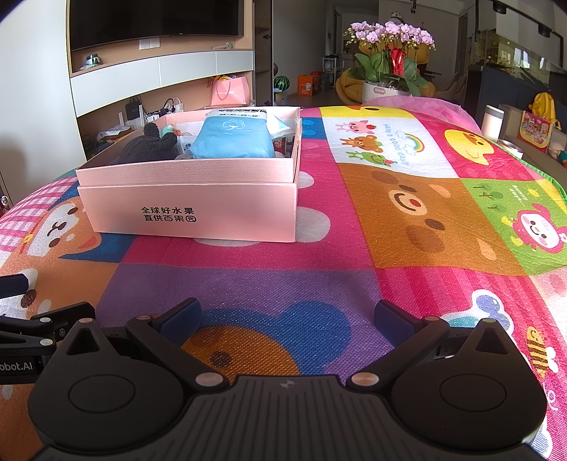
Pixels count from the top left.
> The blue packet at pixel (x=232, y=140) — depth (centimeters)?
I'd estimate 18.5 centimeters.
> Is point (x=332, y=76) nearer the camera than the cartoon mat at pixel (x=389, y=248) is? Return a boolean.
false
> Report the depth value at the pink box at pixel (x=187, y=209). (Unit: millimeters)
Close to 189 millimeters.
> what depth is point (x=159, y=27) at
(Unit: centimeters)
It's 108.1 centimeters away.
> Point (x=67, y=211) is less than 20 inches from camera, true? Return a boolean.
true
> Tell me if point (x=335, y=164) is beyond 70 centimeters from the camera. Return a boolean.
false
